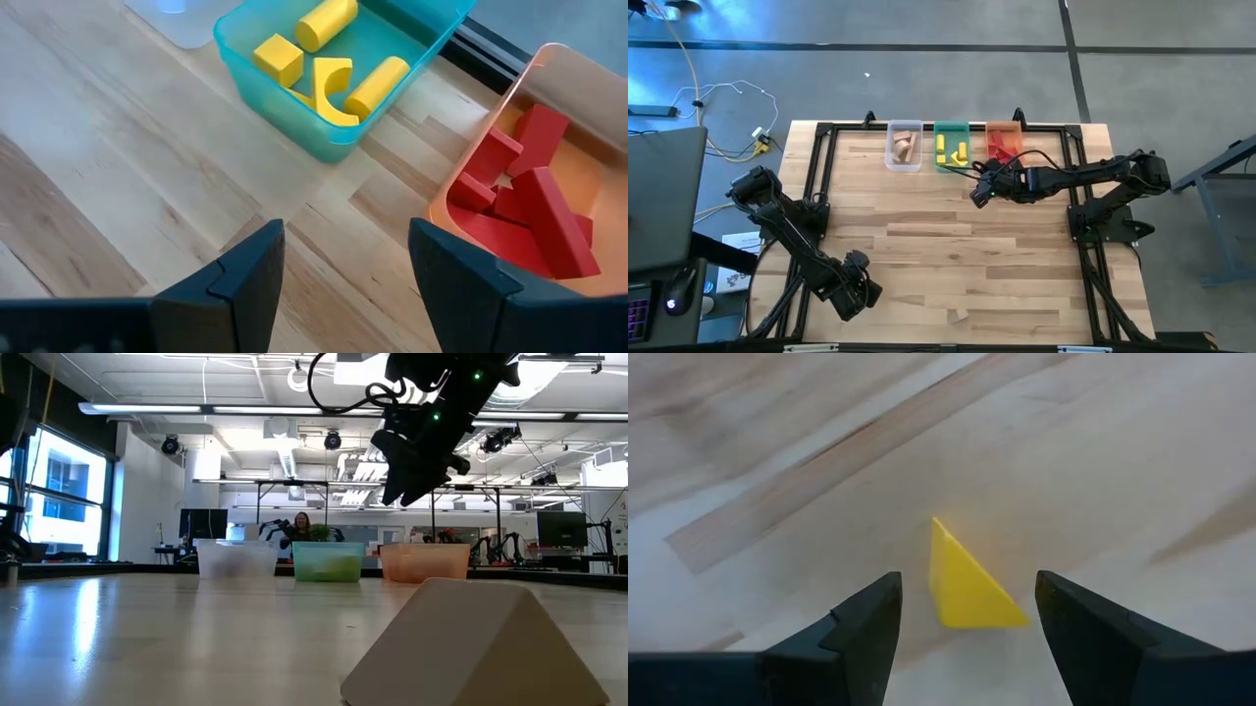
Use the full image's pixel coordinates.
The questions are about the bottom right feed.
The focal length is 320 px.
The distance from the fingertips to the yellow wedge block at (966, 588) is 1.2 cm.
